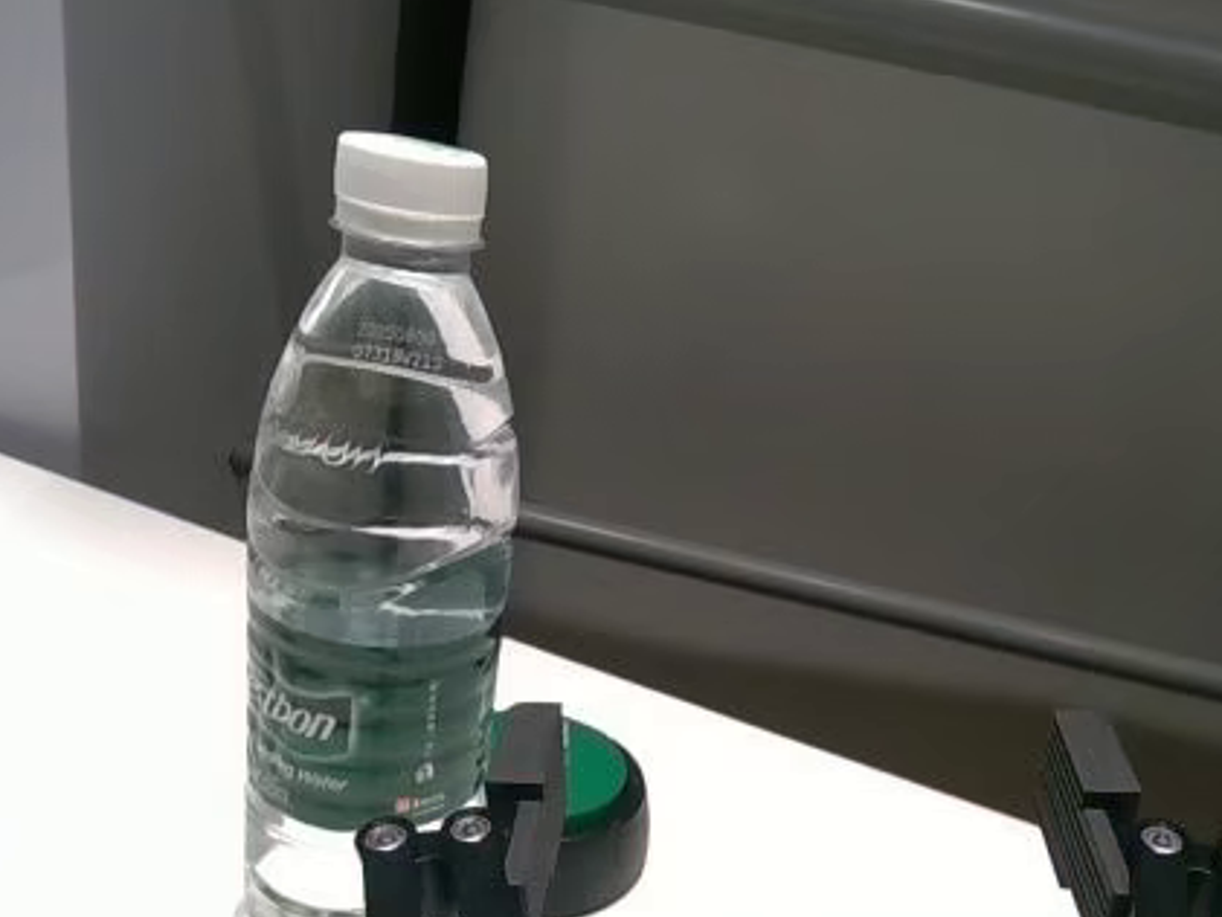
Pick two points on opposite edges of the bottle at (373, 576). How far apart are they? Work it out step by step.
True size ≈ 6.0 cm
Edge pixels: (246, 575), (508, 579)
Size in the image = sqrt((508 - 246)^2 + (579 - 575)^2) = 262 px
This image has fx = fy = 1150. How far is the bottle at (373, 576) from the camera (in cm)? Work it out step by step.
Distance = focal length * true size / size in the image = 1150 * 6.0 / 262 = 26.3 cm
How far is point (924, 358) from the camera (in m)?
0.864
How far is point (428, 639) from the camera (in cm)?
26.5
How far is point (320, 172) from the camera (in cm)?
79.6
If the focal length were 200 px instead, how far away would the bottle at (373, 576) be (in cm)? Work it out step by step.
Distance = focal length * true size / size in the image = 200 * 6.0 / 262 = 4.6 cm
